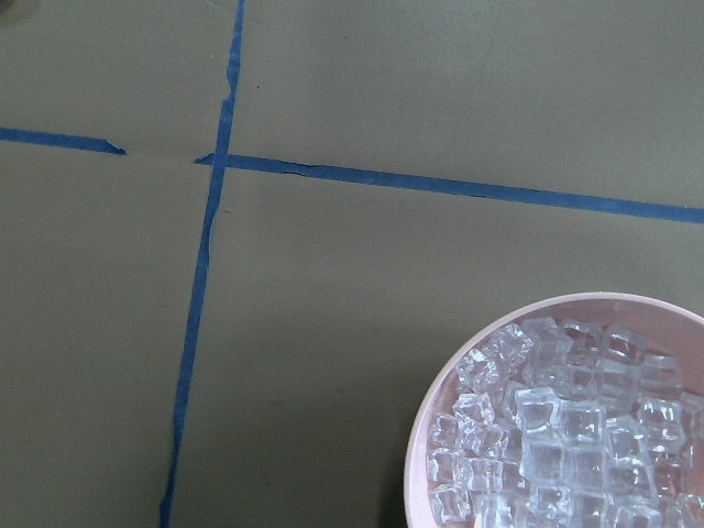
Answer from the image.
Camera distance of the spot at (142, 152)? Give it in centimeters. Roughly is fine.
Depth: 39 cm.
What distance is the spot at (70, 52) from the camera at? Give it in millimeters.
The depth is 396 mm.
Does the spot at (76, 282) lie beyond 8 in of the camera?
yes
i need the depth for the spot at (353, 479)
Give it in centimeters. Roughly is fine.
The depth is 36 cm.
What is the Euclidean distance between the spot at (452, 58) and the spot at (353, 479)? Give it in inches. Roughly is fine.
I get 12 in.
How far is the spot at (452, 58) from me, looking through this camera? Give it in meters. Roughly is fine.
The spot at (452, 58) sits about 0.37 m away.
